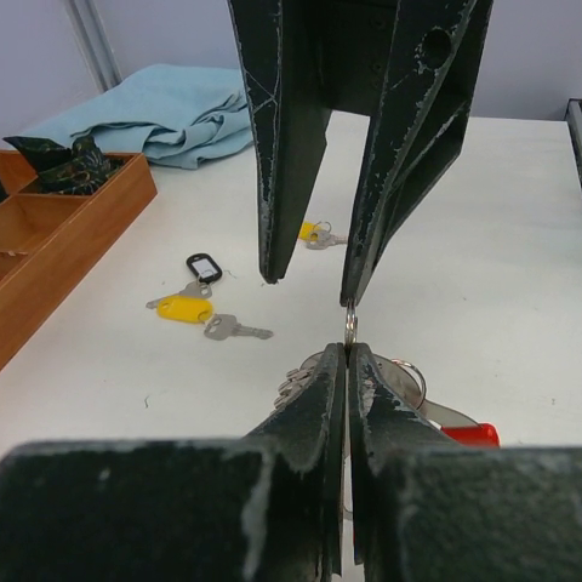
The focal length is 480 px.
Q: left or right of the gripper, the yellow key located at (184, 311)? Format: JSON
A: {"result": "left"}
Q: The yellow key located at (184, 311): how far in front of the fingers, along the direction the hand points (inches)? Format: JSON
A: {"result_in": 5.8}
